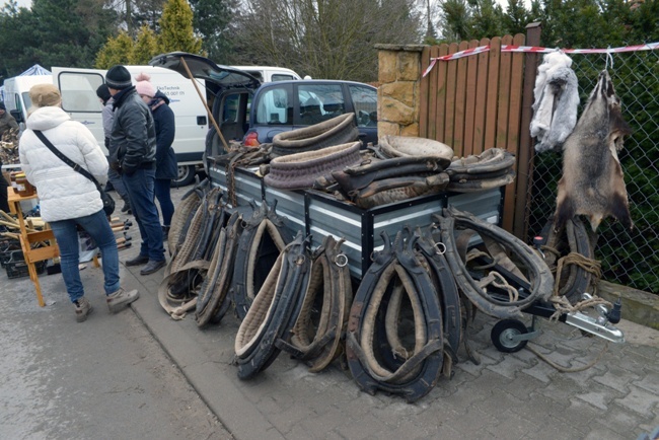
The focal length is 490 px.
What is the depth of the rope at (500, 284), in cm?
315.2
